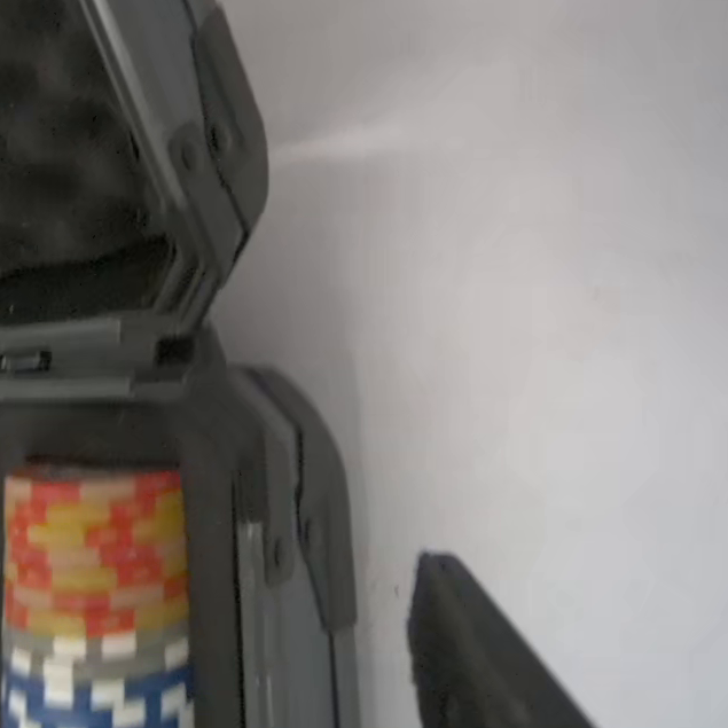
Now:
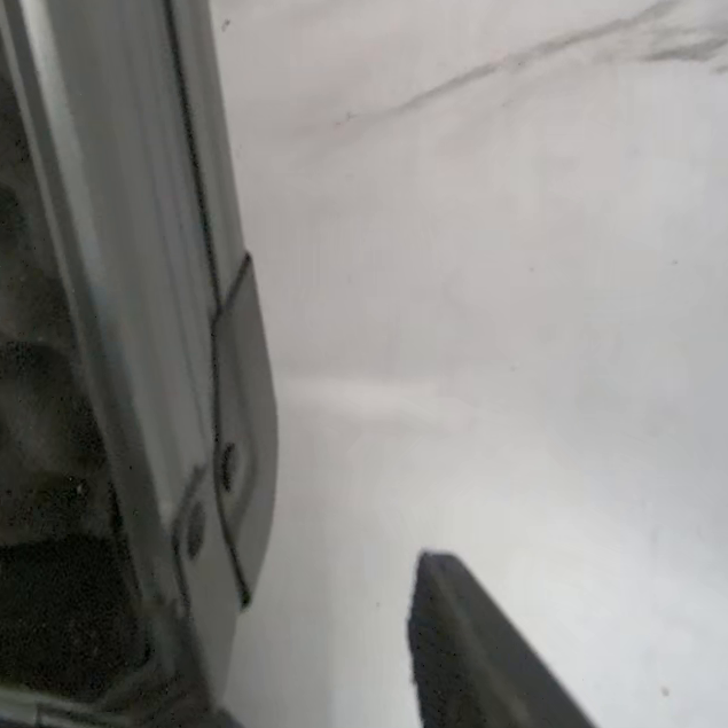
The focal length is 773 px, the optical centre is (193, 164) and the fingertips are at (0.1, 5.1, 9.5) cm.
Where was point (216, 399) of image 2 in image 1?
[202, 93]
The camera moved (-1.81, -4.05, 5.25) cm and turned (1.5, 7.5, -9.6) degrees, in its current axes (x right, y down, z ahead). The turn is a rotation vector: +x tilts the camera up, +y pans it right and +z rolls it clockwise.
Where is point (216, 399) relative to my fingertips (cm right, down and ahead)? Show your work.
In image 1: (202, 93)
Lens distortion: small
With the camera's turn undone = (202, 93) rotated by (-1.5, -7.5, 9.6) degrees = (111, 107)
Shift in y = 107 − 399 = -292 px
Pixels from centre = 107 − 164 = -57 px
Depth = (focal length × move down − pixels from centre × move ahead) ÷ shift = (773 × (-4.05) − (-57) × 5.25) ÷ (-292) = (-3130.65 − (-299.25)) ÷ (-292) = -2831.4 ÷ (-292) = 9.7 cm
Right of the camera ≈ 0.3 cm
Down from the camera ≈ 2.7 cm
From the fingertips = (right, down, depth) − fingertips = (0.3, 2.7, 9.7) − (0.1, 5.1, 9.5) = (0.2, -2.4, 0.2) cm
Is that point where the fingertips would close? no
